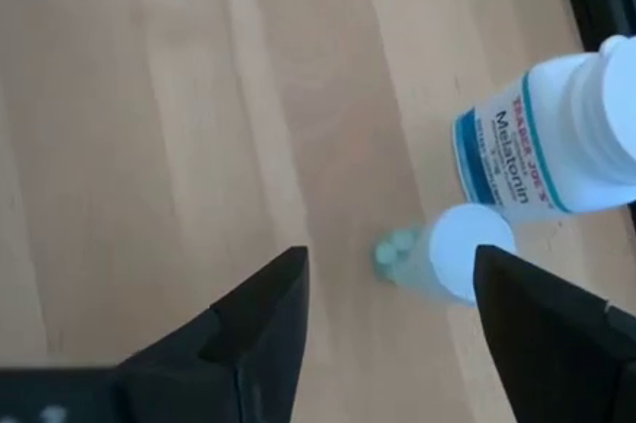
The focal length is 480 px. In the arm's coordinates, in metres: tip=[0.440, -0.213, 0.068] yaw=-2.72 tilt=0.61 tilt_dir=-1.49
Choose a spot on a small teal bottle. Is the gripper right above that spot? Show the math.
Small teal bottle: pixel (444, 256)
Spot straight below the gripper: (331, 283)
Error right in the picture ≈ 0.019 m
Error up in the picture ≈ 0.006 m
Picture right, in the arm's axes = (cos(yaw), sin(yaw)) = (cos(-2.72), sin(-2.72)) = (-0.912, -0.409)
Picture up, in the arm's axes = (-sin(yaw), cos(yaw)) = (0.409, -0.912)
Move = error right × picture right + error up × picture up = 0.019 × (-0.912, -0.409) + 0.006 × (0.409, -0.912) = (-0.015, -0.013) m
New position = tip + move = (0.440, -0.213) + (-0.015, -0.013) = (0.425, -0.226) m
Distance to move = √((-0.015)² + (-0.013)²) = 0.01985 m
Lined up (within 0.02 m)? 0.01985 < 0.02, so yes
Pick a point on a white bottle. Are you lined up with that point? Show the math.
White bottle: pixel (582, 133)
Spot straight below the gripper: (331, 283)
Error right in the picture ≈ 0.053 m
Error up in the picture ≈ 0.039 m
Picture right, in the arm's axes = (cos(yaw), sin(yaw)) = (cos(-2.72), sin(-2.72)) = (-0.912, -0.409)
Picture up, in the arm's axes = (-sin(yaw), cos(yaw)) = (0.409, -0.912)
Move = error right × picture right + error up × picture up = 0.053 × (-0.912, -0.409) + 0.039 × (0.409, -0.912) = (-0.032, -0.057) m
New position = tip + move = (0.440, -0.213) + (-0.032, -0.057) = (0.408, -0.270) m
Distance to move = √((-0.032)² + (-0.057)²) = 0.065 m
Lined up (within 0.02 m)? 0.065 ≥ 0.02, so no
